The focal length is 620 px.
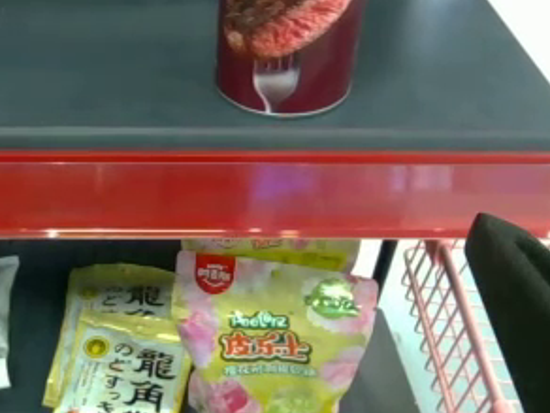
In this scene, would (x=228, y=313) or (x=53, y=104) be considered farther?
(x=228, y=313)

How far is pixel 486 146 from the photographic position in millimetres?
291

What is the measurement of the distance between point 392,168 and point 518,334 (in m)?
0.18

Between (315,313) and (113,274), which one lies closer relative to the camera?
(315,313)

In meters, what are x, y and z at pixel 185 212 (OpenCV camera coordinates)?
(-0.041, 0.003, 0.277)

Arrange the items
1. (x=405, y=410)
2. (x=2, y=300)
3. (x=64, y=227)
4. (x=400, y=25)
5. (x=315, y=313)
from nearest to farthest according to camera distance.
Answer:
(x=64, y=227) → (x=400, y=25) → (x=315, y=313) → (x=2, y=300) → (x=405, y=410)

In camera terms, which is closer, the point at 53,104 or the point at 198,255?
the point at 53,104

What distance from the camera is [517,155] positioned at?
29.4 cm

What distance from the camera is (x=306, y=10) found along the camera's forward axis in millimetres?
257

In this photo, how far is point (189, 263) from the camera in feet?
1.72

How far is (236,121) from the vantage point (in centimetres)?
28.0

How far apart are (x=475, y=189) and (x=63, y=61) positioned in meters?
0.21

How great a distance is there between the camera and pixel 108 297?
683mm

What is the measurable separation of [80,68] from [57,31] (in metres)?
0.05

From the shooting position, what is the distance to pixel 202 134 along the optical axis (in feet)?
0.89

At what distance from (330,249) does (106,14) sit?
0.28m

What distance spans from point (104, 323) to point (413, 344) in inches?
34.58

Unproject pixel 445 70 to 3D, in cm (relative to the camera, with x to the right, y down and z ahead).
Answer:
(8.3, -6.7, 33.0)

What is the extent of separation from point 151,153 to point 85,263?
1.637ft

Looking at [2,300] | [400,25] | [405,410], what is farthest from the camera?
[405,410]

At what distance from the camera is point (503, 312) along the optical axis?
0.12 m

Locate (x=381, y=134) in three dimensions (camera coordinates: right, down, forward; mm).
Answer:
(45, -31, 285)

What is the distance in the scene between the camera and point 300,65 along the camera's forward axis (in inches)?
10.69
